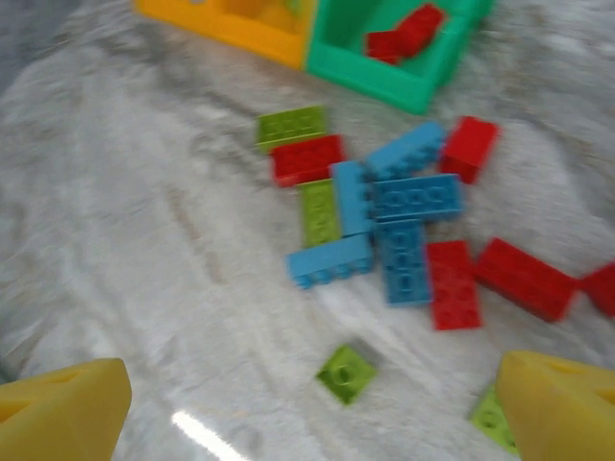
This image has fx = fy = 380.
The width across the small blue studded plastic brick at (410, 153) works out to 3.1 cm.
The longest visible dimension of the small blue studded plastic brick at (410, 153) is 6.7 cm.
